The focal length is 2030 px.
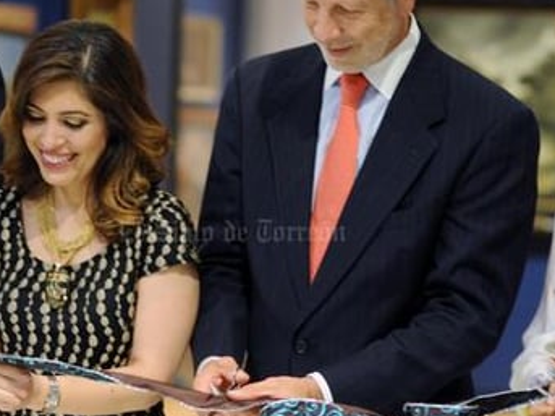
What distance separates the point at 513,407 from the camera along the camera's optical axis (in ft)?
9.99

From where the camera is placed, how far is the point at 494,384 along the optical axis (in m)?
12.7

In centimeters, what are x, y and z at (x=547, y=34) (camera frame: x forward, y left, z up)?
(1266, -168, 107)

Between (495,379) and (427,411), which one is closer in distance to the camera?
(427,411)

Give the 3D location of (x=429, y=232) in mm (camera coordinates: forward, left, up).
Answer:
(3282, -245, -39)

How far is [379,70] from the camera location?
3353 millimetres

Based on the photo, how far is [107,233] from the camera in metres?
3.46

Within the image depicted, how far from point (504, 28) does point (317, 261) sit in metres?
9.62

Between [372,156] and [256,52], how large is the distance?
10.4 metres

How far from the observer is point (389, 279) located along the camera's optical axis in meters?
3.27

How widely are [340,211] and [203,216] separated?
0.28m

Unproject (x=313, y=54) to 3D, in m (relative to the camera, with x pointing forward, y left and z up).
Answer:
(3.45, -0.06, 0.26)

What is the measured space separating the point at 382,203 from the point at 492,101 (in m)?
0.25

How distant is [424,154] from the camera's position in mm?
3281

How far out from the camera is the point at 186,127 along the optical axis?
13224 millimetres

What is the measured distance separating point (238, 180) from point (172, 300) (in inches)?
9.1

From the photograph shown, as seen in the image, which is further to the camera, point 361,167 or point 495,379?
point 495,379

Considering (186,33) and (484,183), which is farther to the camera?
(186,33)

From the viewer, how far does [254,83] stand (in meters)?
3.45

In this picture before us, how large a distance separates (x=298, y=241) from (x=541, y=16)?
9609 millimetres

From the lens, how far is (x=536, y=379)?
3097 mm
